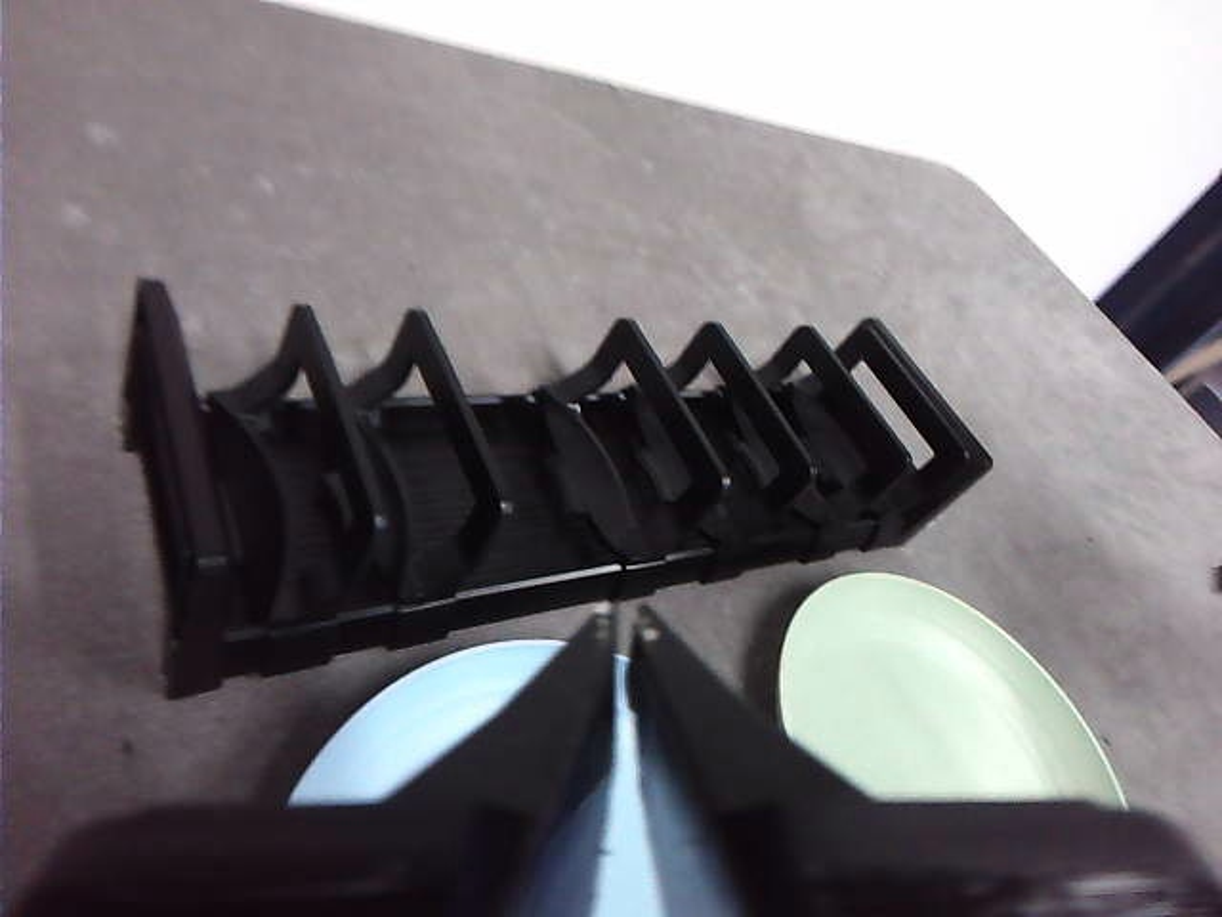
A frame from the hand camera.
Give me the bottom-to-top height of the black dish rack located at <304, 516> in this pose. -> 7.8 centimeters
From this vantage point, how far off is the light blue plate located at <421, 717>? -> 30.6 centimeters
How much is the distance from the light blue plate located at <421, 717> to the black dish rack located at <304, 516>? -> 9.1 centimeters
